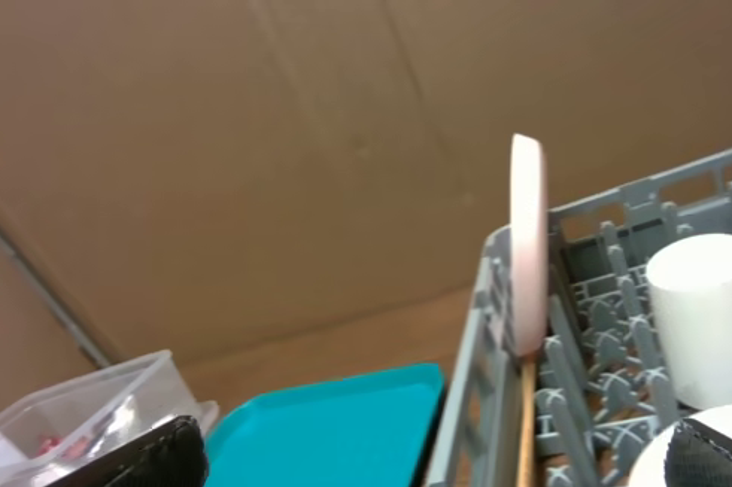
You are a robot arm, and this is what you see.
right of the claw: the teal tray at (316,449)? no
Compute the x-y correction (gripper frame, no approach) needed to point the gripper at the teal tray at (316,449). Left by 117 millimeters; down by 288 millimeters.
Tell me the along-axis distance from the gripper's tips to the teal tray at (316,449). About 282 millimeters.
